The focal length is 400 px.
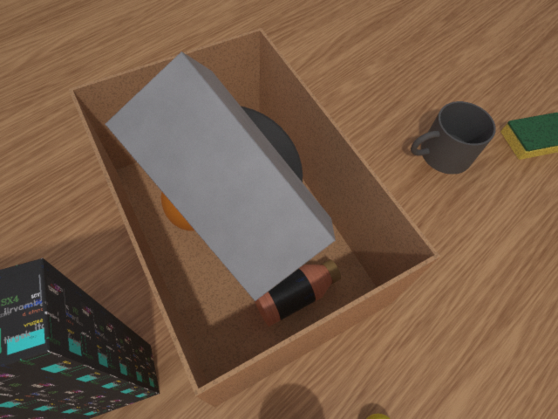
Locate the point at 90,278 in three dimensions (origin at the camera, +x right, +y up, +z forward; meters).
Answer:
(-0.255, -0.093, 0.541)

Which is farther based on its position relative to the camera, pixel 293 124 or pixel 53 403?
pixel 293 124

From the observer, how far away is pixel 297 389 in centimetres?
48.6

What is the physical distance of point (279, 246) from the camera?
332 millimetres

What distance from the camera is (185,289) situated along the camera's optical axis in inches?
21.13

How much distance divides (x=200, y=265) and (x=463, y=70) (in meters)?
0.623

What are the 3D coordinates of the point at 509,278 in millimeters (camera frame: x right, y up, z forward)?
(329, -99, 570)

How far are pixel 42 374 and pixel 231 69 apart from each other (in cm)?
45.1

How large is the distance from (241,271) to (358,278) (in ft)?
0.865

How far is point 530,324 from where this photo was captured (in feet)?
1.770

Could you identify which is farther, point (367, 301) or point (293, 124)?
point (293, 124)

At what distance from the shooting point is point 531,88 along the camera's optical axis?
0.760 m

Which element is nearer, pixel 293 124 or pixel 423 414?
pixel 423 414

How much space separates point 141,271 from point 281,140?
261 millimetres

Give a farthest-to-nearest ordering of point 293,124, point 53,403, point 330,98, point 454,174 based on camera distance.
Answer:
point 330,98 → point 454,174 → point 293,124 → point 53,403

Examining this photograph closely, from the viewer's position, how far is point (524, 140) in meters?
0.658

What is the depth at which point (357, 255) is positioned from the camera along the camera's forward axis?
1.855 feet

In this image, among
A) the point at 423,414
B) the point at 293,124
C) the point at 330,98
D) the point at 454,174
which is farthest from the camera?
the point at 330,98

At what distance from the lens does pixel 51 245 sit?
0.561 m

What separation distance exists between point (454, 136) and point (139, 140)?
55.5 centimetres

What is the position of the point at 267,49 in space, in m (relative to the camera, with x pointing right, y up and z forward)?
(-0.016, 0.220, 0.549)

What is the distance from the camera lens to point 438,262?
1.892ft

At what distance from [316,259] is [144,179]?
29.1cm
